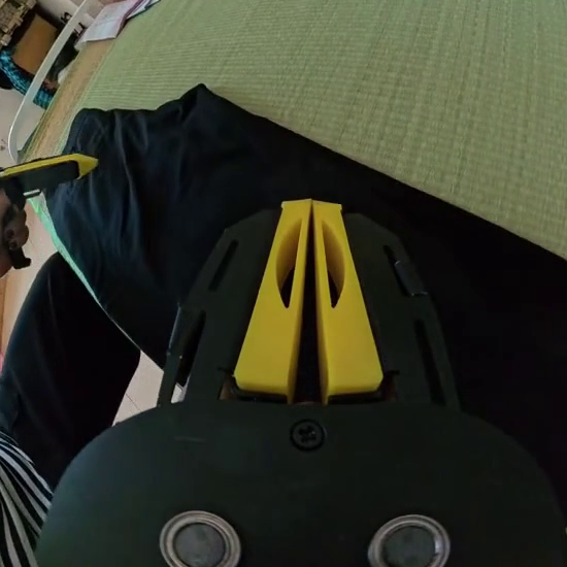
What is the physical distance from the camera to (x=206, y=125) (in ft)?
0.881

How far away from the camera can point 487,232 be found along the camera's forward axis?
0.167 metres

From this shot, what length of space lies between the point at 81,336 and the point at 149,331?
0.679ft

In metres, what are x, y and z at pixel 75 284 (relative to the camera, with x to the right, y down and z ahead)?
(-0.331, 0.018, 0.402)

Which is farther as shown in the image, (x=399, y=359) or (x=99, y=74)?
(x=99, y=74)

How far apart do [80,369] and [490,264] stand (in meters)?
0.510

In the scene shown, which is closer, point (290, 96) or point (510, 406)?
point (510, 406)

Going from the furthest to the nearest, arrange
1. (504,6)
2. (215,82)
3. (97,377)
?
(97,377) > (215,82) > (504,6)

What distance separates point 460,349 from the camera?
17.2 centimetres

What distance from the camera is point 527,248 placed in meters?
0.155

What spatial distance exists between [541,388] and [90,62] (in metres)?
0.996

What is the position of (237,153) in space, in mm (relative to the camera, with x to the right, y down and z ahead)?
(-45, -121, 252)

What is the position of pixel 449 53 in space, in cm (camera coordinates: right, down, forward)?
(14.9, -19.8, 17.3)

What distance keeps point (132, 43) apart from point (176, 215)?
476 mm

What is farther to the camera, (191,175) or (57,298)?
(57,298)

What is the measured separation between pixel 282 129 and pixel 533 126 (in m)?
0.219

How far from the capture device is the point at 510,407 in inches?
6.16

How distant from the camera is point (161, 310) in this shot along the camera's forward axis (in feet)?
0.909

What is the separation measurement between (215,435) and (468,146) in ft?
0.770

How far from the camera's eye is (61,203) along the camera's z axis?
0.378 m

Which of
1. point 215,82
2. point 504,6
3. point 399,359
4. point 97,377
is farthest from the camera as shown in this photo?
point 97,377

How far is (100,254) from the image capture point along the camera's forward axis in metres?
0.325

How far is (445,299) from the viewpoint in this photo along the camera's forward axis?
17.5cm
